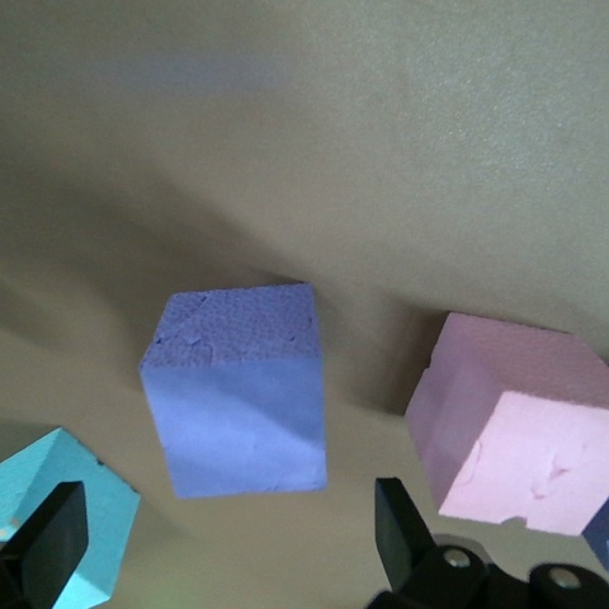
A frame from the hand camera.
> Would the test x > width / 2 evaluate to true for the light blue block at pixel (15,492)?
no
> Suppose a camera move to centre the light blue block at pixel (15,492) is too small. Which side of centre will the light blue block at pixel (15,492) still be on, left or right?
left
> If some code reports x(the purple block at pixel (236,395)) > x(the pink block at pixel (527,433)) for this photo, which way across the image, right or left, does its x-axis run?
left
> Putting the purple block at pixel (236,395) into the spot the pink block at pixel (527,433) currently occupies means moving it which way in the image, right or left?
right
